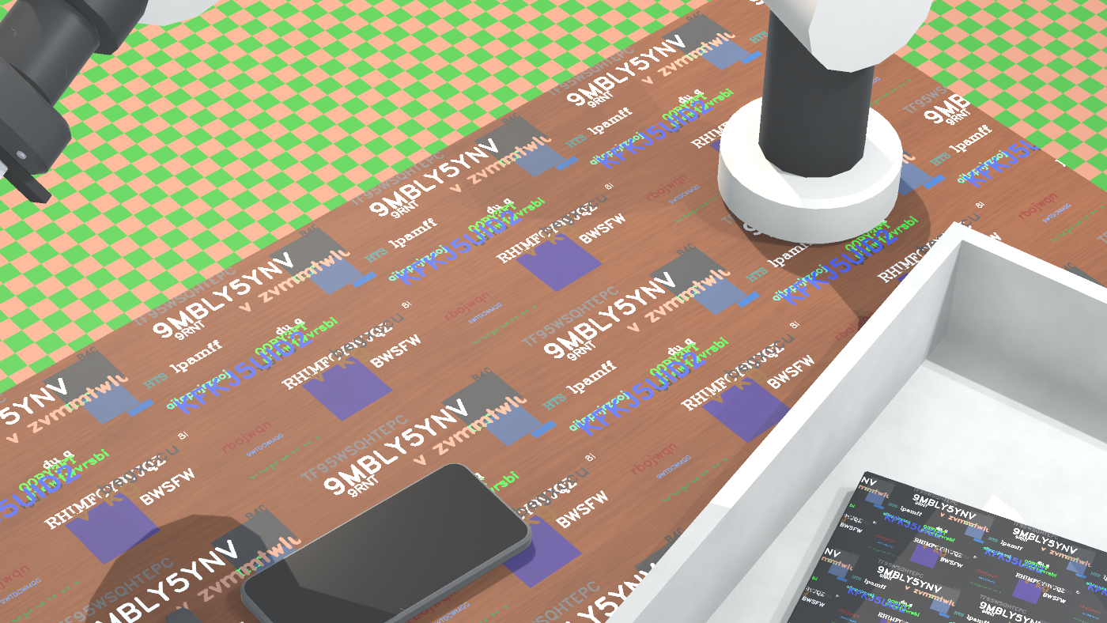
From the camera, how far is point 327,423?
145.4 cm

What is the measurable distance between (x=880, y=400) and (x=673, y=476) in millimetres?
122

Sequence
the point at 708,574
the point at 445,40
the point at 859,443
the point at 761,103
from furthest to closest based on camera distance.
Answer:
the point at 445,40 > the point at 761,103 > the point at 859,443 > the point at 708,574

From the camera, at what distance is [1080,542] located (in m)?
1.40

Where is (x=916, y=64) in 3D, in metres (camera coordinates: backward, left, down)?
(-2.652, -0.360, -0.245)

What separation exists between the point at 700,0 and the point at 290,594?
1.47 metres

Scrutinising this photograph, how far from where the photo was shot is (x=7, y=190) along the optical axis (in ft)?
8.20

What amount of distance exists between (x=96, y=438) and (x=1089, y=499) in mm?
531

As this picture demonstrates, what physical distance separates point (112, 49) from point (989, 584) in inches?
20.42

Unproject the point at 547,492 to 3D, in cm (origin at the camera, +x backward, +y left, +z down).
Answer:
(-142.0, 0.3, 9.6)

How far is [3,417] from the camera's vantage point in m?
1.45

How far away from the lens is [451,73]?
8.638ft

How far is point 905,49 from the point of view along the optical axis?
266.9cm

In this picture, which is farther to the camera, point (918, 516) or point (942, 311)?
point (942, 311)

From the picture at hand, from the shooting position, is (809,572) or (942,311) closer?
(809,572)

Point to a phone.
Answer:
(393, 556)

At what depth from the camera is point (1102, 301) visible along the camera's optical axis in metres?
1.42

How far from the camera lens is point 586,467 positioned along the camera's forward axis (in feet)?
4.70
